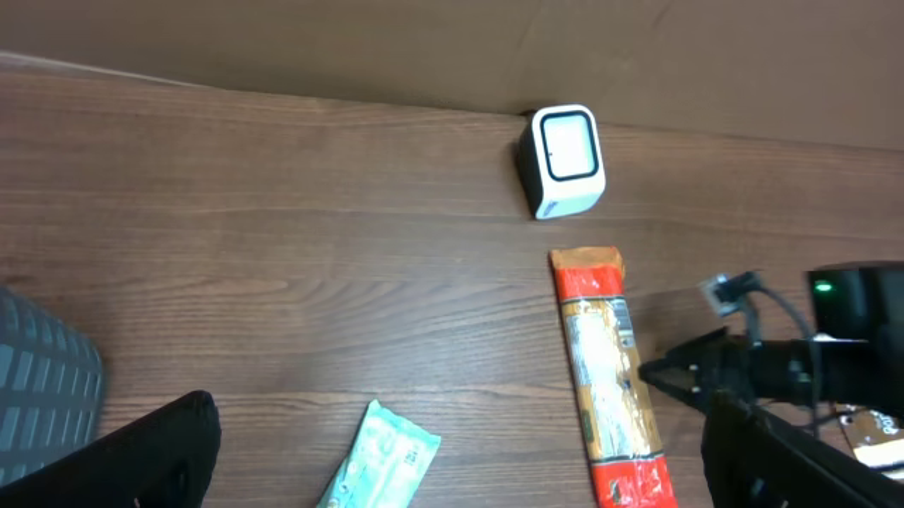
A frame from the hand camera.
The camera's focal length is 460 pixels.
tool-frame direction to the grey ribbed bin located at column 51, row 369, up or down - down
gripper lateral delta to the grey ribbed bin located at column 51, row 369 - 12 inches left
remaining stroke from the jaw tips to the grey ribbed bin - 8 inches
